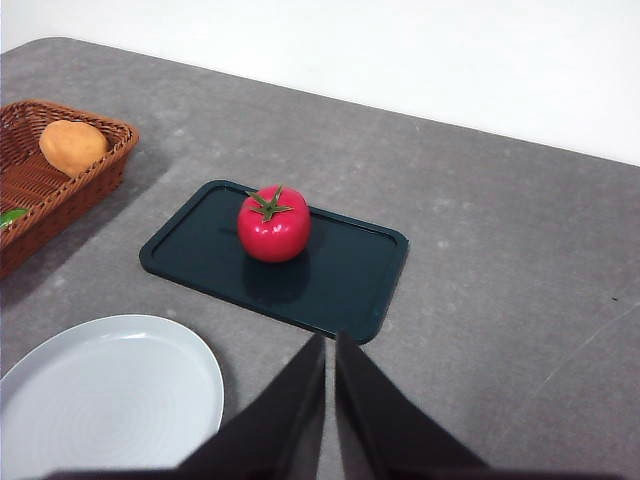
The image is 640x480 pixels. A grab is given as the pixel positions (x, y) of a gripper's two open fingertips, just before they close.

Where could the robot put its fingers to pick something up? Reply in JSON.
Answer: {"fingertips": [[230, 226], [316, 223]]}

